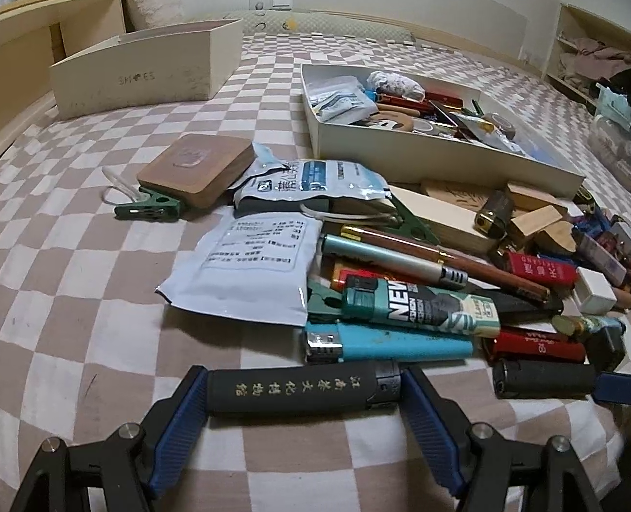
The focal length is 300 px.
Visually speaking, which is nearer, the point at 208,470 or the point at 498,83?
the point at 208,470

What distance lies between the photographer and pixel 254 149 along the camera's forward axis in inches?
8.77

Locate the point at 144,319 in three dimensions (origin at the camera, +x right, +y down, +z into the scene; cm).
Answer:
(-8.2, 2.8, 12.4)

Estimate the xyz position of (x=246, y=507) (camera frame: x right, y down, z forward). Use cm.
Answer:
(-2.5, 9.1, 7.8)

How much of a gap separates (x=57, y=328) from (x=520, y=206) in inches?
13.99

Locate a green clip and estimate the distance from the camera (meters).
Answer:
[150,205], 0.174 meters

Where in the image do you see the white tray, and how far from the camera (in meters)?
(451, 150), 0.215 meters

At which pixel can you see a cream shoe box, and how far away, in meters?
[144, 81], 0.349 meters

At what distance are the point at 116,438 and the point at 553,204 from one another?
1.164ft

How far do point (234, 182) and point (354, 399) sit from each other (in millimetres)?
161

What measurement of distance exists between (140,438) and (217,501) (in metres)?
0.046

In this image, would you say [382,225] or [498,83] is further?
[498,83]

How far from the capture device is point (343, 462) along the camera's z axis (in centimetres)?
9.3

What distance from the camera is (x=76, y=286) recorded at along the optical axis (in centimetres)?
13.2

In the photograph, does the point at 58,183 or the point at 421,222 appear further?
the point at 58,183

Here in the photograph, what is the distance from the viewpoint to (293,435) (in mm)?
99

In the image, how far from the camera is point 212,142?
20.7 cm

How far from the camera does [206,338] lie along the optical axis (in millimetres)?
122

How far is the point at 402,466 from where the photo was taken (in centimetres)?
9.2

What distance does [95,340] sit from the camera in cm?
11.1

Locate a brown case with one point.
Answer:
(198,164)
